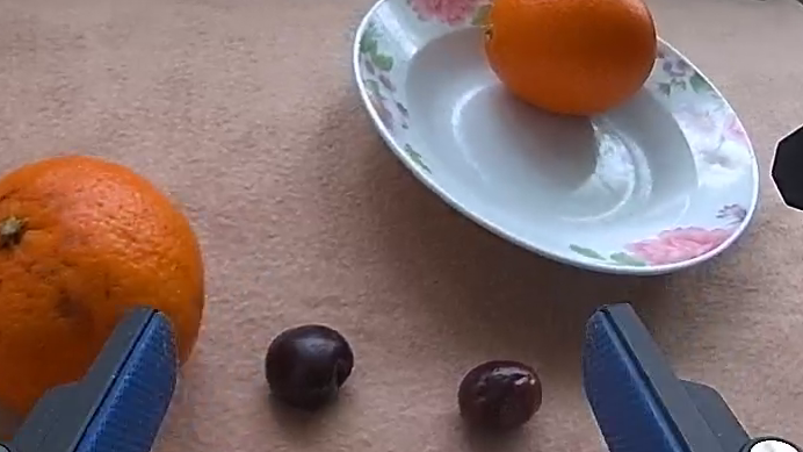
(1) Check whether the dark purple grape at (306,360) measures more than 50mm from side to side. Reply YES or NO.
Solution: NO.
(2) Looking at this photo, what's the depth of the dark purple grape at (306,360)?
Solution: 185mm.
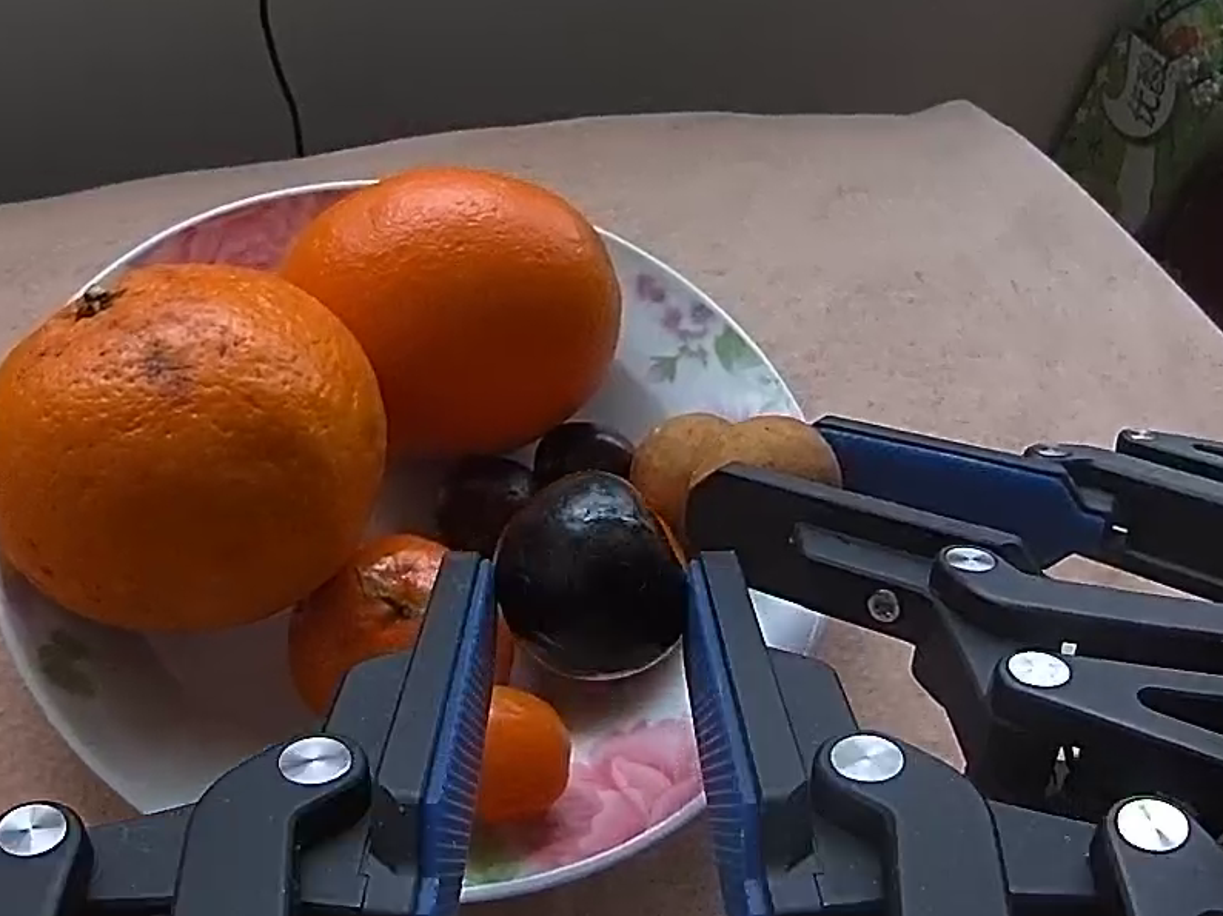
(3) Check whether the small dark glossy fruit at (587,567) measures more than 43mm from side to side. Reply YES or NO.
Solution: NO.
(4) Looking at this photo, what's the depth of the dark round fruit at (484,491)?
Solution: 194mm.
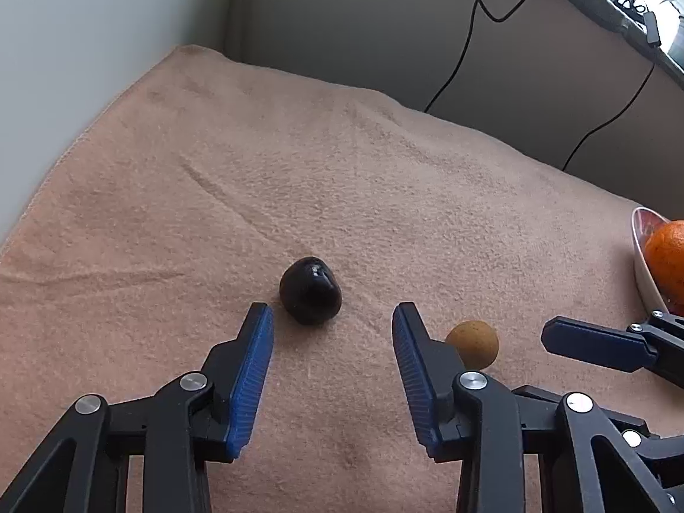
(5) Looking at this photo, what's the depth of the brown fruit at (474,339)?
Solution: 139mm.
